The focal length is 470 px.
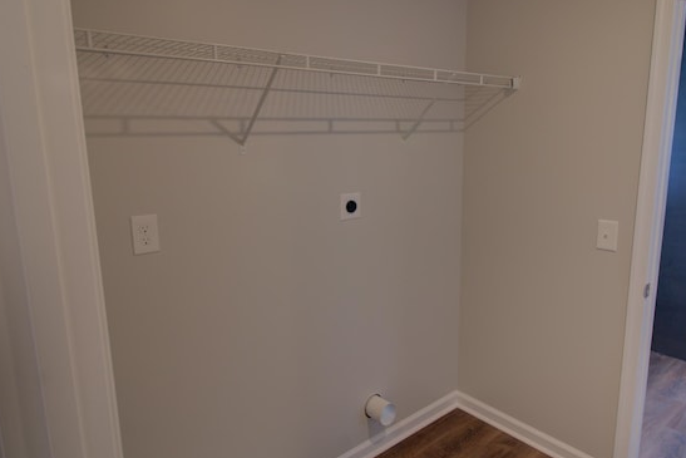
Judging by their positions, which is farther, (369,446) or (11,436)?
(369,446)

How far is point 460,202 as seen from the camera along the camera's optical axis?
8.00 feet

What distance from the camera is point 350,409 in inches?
84.1

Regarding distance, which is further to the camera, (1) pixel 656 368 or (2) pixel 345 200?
(1) pixel 656 368

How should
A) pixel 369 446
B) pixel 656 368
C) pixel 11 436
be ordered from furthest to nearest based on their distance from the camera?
pixel 656 368
pixel 369 446
pixel 11 436

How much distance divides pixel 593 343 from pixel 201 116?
6.03 feet

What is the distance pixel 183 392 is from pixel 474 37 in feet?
6.56

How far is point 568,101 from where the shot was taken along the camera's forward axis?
1943mm

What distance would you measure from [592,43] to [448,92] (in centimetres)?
64

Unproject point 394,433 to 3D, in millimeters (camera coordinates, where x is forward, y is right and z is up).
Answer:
(2338, 259, -1026)

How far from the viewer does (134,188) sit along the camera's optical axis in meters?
1.41

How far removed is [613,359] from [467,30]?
5.41 feet

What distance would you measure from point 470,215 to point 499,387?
3.00 feet

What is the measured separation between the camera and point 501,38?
2.14 m

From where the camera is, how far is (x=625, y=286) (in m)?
1.87

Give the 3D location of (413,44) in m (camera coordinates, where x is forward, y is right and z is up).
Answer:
(2.06, 0.31, 0.81)

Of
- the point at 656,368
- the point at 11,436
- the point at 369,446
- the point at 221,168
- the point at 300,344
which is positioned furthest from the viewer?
the point at 656,368

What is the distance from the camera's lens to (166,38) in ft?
4.66

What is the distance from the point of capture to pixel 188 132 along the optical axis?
58.8 inches

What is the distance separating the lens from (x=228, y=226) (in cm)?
162

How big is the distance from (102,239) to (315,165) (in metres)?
0.79

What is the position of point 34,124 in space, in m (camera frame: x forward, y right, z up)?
(0.45, -0.29, 0.10)

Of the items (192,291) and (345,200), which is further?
(345,200)
